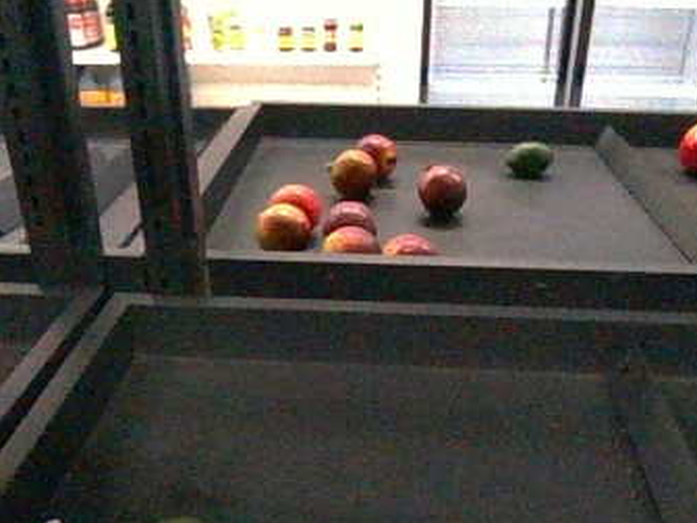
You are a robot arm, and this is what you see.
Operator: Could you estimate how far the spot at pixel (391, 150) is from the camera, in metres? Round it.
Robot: 1.5 m
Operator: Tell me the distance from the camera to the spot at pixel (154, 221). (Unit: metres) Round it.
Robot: 1.0 m
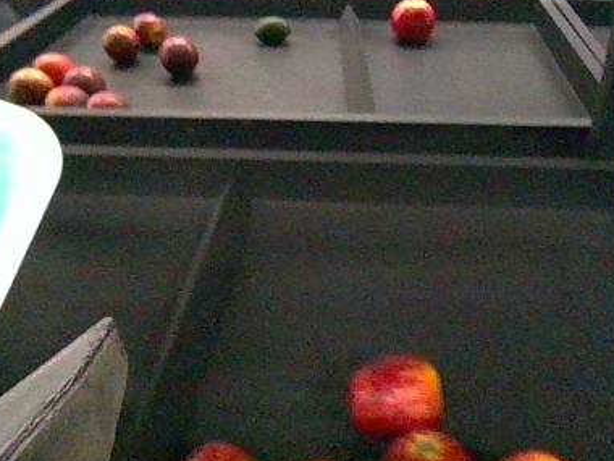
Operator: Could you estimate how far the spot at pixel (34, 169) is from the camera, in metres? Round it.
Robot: 0.4 m
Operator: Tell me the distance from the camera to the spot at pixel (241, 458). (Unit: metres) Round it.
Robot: 0.5 m
